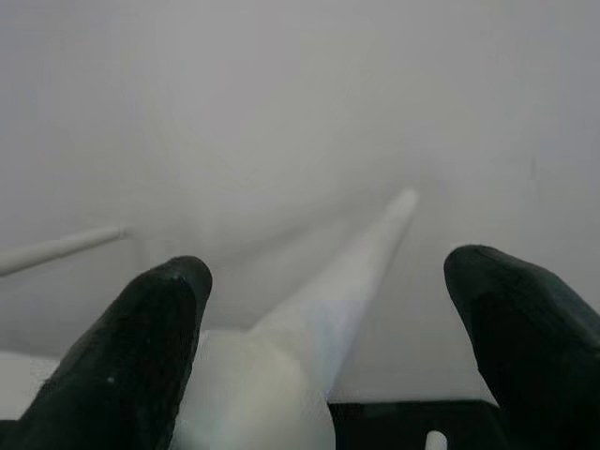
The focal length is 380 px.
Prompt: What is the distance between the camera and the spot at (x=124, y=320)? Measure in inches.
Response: 2.6 inches

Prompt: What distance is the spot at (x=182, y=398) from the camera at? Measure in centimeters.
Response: 8.7 centimeters

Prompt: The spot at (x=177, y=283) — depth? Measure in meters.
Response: 0.081 meters

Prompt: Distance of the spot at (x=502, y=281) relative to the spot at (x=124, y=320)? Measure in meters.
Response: 0.072 meters

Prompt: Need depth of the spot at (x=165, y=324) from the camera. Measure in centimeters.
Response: 7.1 centimeters

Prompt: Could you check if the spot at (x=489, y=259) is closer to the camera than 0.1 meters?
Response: yes

